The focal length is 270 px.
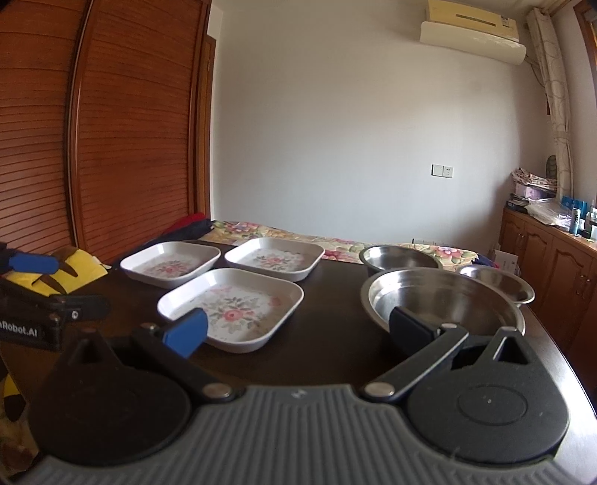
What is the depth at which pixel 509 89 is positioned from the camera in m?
1.490

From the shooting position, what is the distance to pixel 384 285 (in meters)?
0.298

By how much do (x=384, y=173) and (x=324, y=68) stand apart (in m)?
0.985

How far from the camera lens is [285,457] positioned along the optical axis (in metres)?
0.039

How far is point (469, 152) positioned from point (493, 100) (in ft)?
1.700

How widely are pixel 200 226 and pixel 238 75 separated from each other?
1.584 meters

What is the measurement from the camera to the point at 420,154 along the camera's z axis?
189.6cm

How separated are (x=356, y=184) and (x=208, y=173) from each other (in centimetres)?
128.2

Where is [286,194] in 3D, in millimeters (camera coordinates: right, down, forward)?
(-129, -428, 2266)

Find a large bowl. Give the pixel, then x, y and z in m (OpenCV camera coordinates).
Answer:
(443,304), at (0.171, 0.070, 0.300)

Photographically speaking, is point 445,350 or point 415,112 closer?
point 445,350

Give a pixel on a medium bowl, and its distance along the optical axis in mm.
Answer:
(399,259), 442 mm

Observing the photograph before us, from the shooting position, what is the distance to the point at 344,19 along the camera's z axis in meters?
1.696

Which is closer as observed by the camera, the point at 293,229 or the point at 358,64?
the point at 358,64

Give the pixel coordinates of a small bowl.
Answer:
(498, 285)

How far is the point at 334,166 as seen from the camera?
210.3 centimetres

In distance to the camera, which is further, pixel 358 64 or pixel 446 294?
pixel 358 64

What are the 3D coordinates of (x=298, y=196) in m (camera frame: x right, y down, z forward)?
(-0.033, -0.408, 2.246)

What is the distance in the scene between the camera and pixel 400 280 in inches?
12.30

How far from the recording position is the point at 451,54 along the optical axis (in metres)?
1.562
